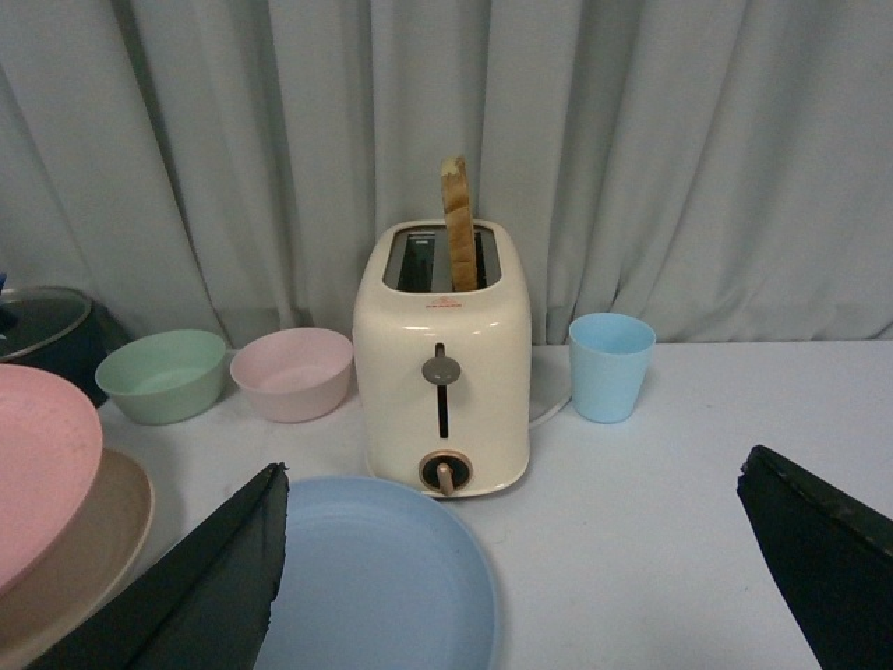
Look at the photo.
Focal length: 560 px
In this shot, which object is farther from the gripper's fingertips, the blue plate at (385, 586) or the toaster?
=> blue plate
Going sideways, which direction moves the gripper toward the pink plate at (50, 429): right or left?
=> left
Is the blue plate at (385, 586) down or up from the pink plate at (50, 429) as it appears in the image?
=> down
